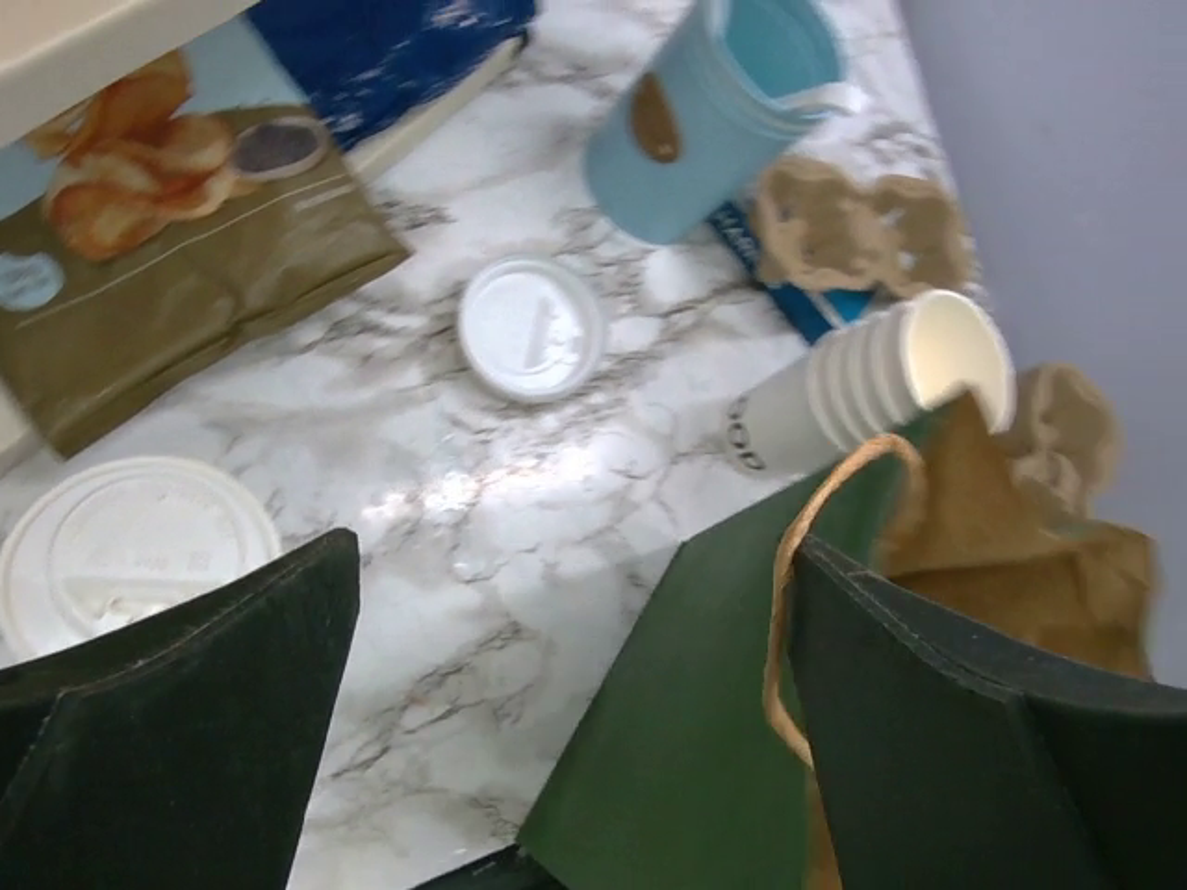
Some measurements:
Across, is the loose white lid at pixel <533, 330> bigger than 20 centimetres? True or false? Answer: false
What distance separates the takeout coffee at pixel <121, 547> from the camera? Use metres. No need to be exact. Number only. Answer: 0.25
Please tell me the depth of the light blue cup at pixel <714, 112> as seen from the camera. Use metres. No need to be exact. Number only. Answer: 0.42
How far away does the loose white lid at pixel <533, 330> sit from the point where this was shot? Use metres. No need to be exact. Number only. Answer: 0.46
